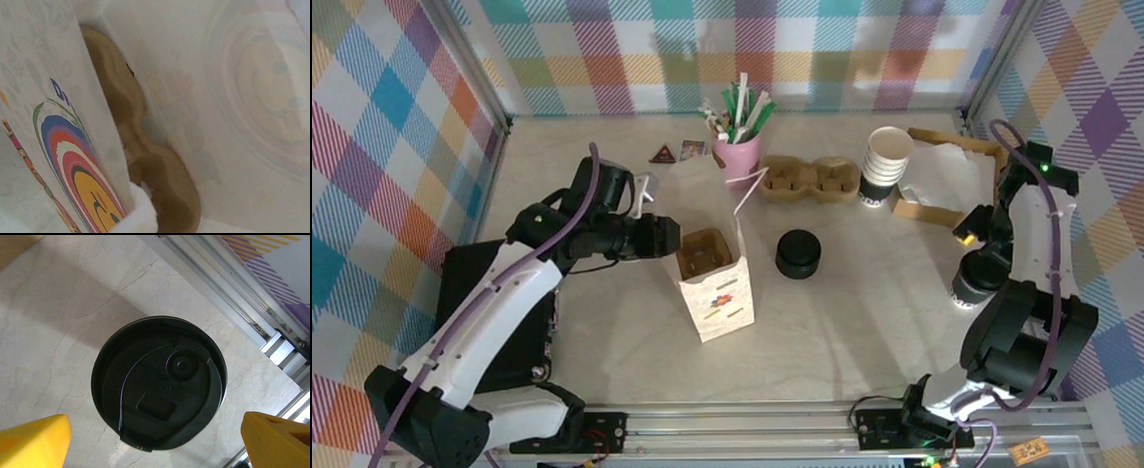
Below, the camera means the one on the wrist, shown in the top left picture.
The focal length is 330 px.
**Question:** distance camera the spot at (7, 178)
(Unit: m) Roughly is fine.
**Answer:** 0.27

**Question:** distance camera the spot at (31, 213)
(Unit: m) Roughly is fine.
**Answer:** 0.28

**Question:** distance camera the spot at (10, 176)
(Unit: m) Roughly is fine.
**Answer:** 0.27

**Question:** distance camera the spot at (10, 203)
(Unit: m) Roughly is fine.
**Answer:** 0.27

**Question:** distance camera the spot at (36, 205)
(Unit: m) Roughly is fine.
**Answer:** 0.28

